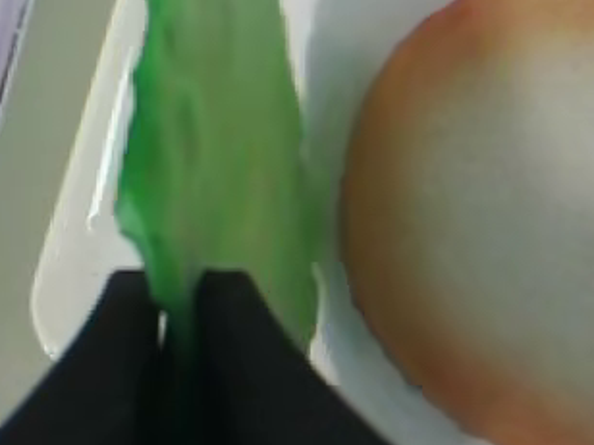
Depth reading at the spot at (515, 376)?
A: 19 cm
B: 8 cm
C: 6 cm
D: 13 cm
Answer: A: 19 cm
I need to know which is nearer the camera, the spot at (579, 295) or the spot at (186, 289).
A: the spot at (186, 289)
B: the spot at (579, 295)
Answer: A: the spot at (186, 289)
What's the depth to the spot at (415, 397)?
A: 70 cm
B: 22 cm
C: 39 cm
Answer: B: 22 cm
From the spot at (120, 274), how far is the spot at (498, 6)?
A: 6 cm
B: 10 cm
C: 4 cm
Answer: B: 10 cm
